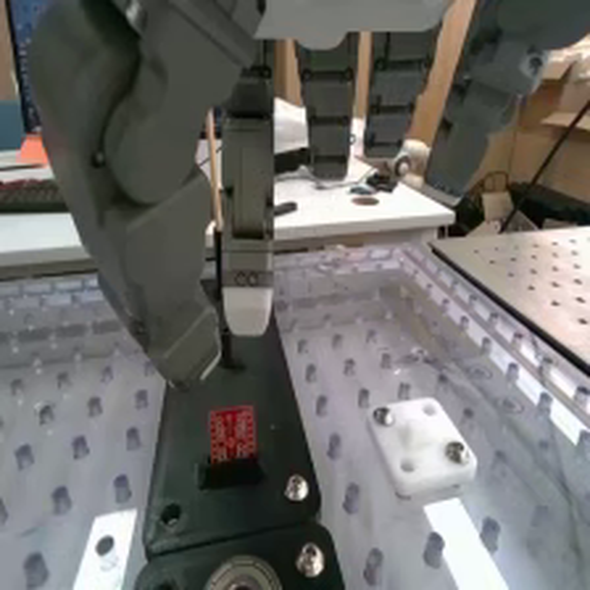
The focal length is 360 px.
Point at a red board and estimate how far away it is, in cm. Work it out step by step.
Position in the image: (233, 430)
Edge pixels: (212, 436), (254, 432)
Size in pixels = √((254 − 212)² + (436 − 432)²) = 42 px
Actual size ≈ 1.8 cm
Depth = focal length × actual size ÷ size in pixels = 360 × 1.8 ÷ 42 = 15.4 cm
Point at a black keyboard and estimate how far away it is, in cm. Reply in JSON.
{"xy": [17, 196], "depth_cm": 77.3}
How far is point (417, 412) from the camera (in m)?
0.183
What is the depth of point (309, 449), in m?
0.164
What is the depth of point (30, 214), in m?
0.719
